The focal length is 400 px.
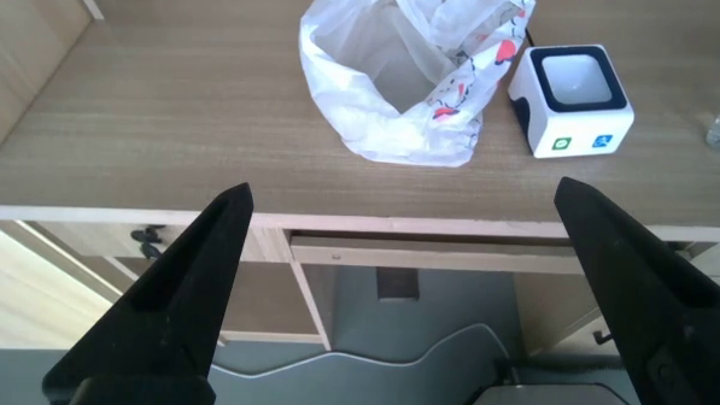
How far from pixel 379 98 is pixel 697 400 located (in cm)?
33.7

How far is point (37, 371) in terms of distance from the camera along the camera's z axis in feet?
3.416

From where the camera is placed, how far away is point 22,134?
0.461m

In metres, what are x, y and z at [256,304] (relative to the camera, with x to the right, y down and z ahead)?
(-0.245, 0.244, 0.945)

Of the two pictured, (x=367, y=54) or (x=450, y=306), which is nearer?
(x=367, y=54)

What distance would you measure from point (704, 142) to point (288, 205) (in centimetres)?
47.6

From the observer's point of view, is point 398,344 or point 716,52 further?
point 398,344

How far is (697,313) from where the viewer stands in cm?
7.5

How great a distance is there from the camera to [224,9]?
0.600m

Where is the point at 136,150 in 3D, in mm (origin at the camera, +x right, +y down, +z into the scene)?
(-246, -58, 444)

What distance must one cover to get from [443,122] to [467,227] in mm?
108

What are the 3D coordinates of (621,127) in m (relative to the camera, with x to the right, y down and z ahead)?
(0.270, -0.077, 0.405)

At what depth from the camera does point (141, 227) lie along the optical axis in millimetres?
441

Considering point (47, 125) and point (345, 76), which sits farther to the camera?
point (47, 125)

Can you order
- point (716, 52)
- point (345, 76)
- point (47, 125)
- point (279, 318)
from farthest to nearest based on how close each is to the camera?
point (279, 318) → point (716, 52) → point (47, 125) → point (345, 76)

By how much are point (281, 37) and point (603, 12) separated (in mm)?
483

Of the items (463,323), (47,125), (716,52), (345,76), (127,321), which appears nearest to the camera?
(127,321)

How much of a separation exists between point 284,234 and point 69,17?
1.402 ft

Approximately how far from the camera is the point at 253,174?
0.423 meters

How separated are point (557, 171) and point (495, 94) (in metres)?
0.126

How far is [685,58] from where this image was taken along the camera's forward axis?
0.537 meters

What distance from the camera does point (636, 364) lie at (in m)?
0.087

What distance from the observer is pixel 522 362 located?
963 millimetres
